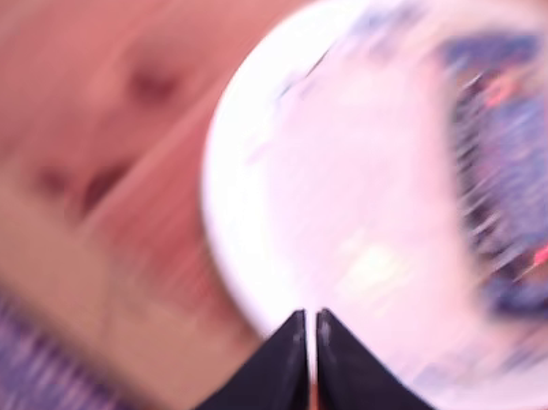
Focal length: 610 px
Q: Using depth, how far is the surface at 211,185 from the surface at 67,29?
A: 137 millimetres
Q: Using depth, how far is the surface at 240,394 from the surface at 157,111?
A: 250 millimetres
Q: Using depth, how far is the surface at 186,184 from the surface at 190,402?
A: 104 millimetres
